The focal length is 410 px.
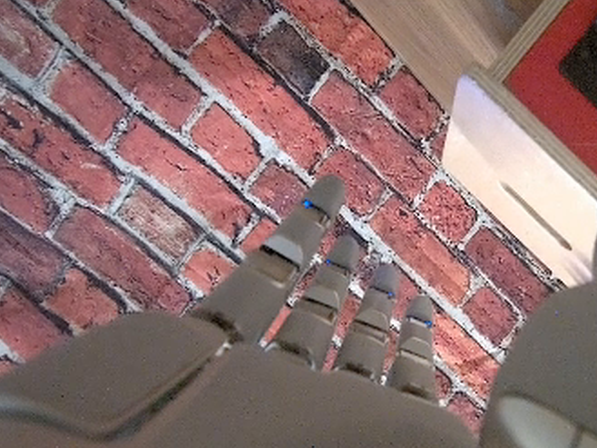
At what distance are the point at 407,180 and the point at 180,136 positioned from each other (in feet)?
1.002

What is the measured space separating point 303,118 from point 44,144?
1.051 feet

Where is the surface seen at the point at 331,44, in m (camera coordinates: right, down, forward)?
(0.050, -0.216, 0.567)

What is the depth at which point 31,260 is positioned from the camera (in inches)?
25.66

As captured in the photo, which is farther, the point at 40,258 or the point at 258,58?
the point at 40,258

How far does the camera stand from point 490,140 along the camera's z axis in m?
0.200

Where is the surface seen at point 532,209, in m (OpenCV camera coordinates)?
(0.138, -0.010, 0.218)

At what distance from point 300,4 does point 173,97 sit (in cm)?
19.6

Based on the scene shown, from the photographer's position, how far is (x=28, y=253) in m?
0.651

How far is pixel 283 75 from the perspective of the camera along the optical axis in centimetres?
57.8

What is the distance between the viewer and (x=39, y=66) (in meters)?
0.616

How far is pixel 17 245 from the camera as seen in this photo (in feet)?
2.137

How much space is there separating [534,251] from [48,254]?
620 mm

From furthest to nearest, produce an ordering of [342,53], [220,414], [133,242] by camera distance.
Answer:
[133,242], [342,53], [220,414]

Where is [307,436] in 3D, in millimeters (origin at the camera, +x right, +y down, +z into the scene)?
(2, 30, 60)

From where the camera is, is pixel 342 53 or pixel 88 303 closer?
pixel 342 53

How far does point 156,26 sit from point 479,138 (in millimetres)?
501

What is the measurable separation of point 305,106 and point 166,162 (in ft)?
0.648

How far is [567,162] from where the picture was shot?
0.515 ft

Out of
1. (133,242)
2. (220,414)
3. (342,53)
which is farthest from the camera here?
(133,242)

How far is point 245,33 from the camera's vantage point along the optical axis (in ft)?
1.918

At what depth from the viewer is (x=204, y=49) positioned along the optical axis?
0.591 meters

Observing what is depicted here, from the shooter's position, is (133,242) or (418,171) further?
(133,242)
